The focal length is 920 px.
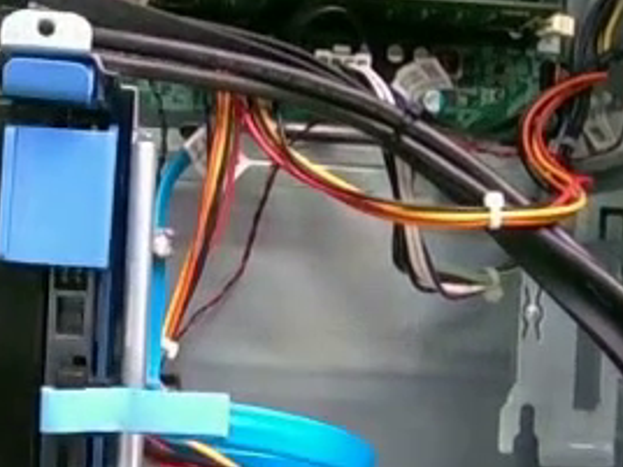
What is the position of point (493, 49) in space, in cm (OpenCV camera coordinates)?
(6.4, -6.5, 34.1)

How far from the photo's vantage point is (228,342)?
1.083 ft

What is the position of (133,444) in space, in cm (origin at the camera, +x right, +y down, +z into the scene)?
(-3.6, 4.3, 18.0)

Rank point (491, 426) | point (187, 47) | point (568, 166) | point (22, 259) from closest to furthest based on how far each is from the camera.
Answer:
point (22, 259) < point (187, 47) < point (568, 166) < point (491, 426)

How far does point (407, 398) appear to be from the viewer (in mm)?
341

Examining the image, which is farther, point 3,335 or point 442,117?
point 442,117

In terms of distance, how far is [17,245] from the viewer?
6.63 inches

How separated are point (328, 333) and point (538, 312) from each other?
0.08 metres

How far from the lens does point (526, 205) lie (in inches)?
9.81

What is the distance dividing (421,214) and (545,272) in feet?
0.12

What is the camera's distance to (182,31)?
0.822ft

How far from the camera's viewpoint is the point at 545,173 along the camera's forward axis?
29.2 centimetres

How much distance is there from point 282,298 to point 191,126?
0.229ft

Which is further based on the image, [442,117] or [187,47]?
[442,117]

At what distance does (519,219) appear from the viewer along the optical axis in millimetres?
246

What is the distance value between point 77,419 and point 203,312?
169 mm

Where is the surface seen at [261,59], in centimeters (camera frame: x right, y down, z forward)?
(-1.4, -4.8, 25.7)

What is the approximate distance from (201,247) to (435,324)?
0.12 meters

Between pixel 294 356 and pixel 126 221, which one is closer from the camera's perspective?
pixel 126 221

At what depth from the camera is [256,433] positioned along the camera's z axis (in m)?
0.17

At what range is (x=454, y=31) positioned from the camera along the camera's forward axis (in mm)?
327

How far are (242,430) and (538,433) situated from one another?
15.0cm

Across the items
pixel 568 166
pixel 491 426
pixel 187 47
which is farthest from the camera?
pixel 491 426
